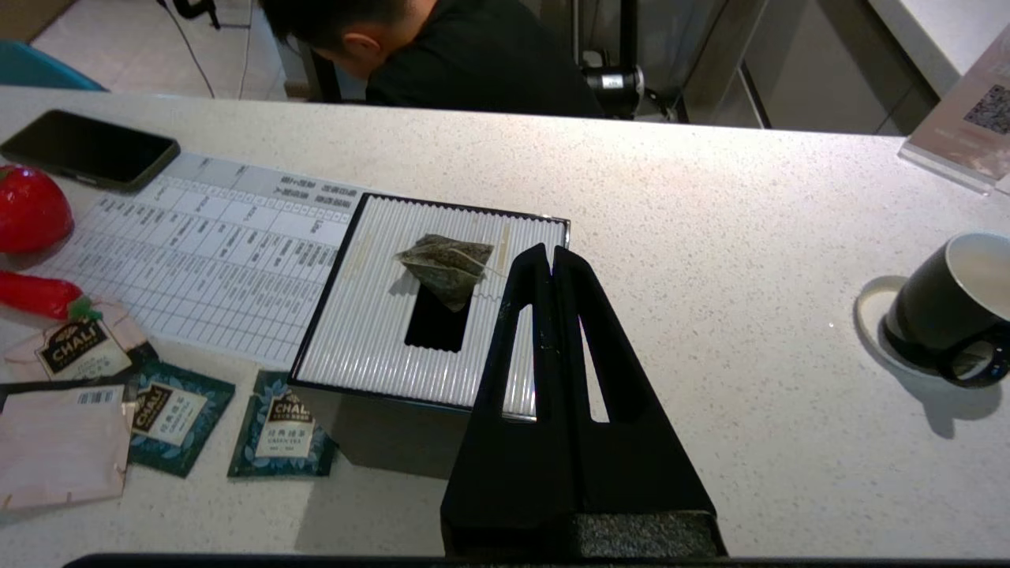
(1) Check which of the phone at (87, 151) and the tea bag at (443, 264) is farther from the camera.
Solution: The phone, by depth.
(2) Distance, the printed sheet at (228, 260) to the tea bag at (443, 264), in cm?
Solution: Estimated: 30.1 cm.
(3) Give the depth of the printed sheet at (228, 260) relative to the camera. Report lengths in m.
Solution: 0.484 m, roughly.
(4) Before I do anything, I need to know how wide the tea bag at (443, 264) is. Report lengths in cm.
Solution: I'd estimate 4.1 cm.
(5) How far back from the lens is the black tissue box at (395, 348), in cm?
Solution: Its depth is about 27.1 cm.
